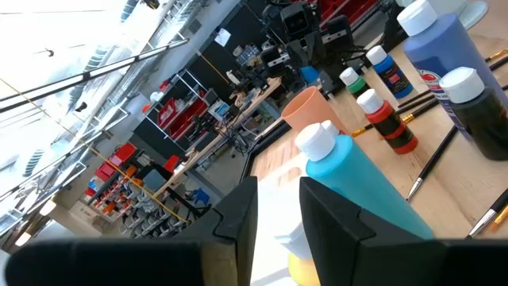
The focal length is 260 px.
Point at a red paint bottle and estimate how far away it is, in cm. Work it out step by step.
Location: (386, 122)
Opposite edges: (363, 93), (410, 151)
Size in the image = √((410 − 363)² + (151 − 93)²) = 75 px
Real size ≈ 10.4 cm
Distance = focal length × real size / size in the image = 260 × 10.4 / 75 = 36.1 cm
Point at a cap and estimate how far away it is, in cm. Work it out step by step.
Location: (461, 83)
Opposite edges: (453, 70), (471, 99)
Size in the image = √((471 − 453)² + (99 − 70)²) = 34 px
Real size ≈ 3.0 cm
Distance = focal length × real size / size in the image = 260 × 3.0 / 34 = 22.9 cm
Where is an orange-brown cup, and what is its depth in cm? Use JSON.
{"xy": [307, 110], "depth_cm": 42.1}
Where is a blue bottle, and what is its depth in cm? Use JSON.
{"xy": [440, 48], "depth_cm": 23.8}
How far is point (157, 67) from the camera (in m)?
5.16
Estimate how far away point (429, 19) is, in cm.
23.8
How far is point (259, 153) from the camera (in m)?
0.84
